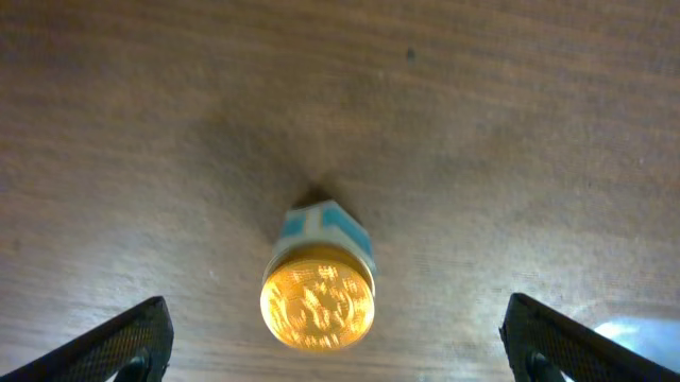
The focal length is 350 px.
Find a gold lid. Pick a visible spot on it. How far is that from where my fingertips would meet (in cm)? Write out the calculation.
Where the fingertips would meet: pixel (338, 313), depth ≈ 9.5 cm
Gold lid: pixel (317, 307), depth ≈ 11.8 cm
Ahead = object depth - fingertip depth = 11.8 - 9.5 = 2.3 cm
Right of the fingertips ≈ -0.8 cm
Down from the fingertips ≈ 0.6 cm
Straight-line distance = √(ahead² + right² + down²) = √(2.3² + (-0.8)² + 0.6²) = 2.5 cm
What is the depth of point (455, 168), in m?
0.168
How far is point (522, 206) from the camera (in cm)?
17.2
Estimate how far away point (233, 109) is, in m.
0.157
